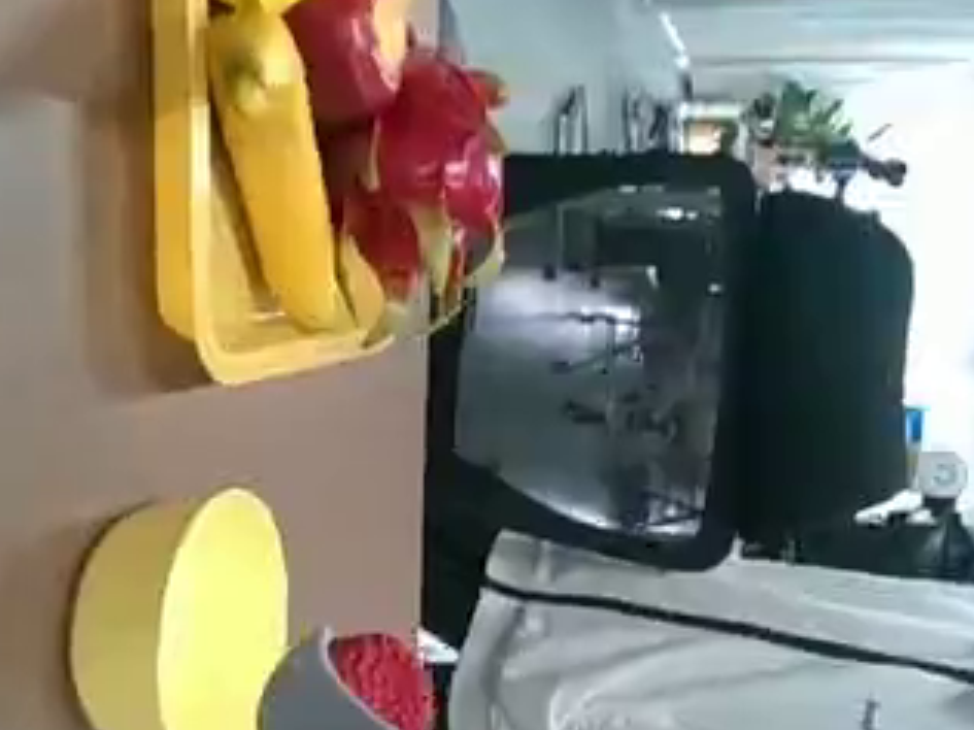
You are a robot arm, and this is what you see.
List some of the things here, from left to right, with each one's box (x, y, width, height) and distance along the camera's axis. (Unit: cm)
1. yellow banana: [207, 12, 142, 319]; 44.4 cm
2. red dragon fruit: [325, 46, 179, 282]; 59.8 cm
3. yellow banana: [340, 235, 50, 108]; 62.3 cm
4. black office chair: [427, 155, 485, 414]; 143.5 cm
5. green potted plant: [748, 80, 109, 75]; 625.7 cm

